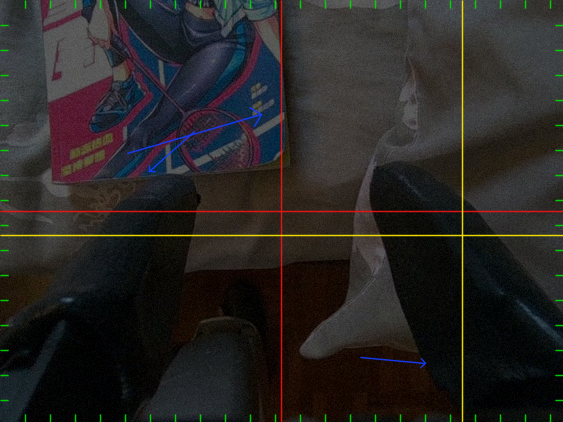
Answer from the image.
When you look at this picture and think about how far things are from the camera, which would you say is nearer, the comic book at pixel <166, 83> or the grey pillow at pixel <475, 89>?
The grey pillow

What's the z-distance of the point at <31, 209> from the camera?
0.244 m

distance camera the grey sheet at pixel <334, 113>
0.227 m

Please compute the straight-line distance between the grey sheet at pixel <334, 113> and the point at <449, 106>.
0.080 m

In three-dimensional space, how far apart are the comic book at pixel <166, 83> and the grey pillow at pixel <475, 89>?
0.176 m

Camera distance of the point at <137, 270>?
0.060 m

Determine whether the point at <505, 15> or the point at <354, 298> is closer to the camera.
The point at <505, 15>

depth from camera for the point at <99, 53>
0.229 m

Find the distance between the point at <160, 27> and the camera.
0.225 m

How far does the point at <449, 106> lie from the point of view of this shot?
0.160 m

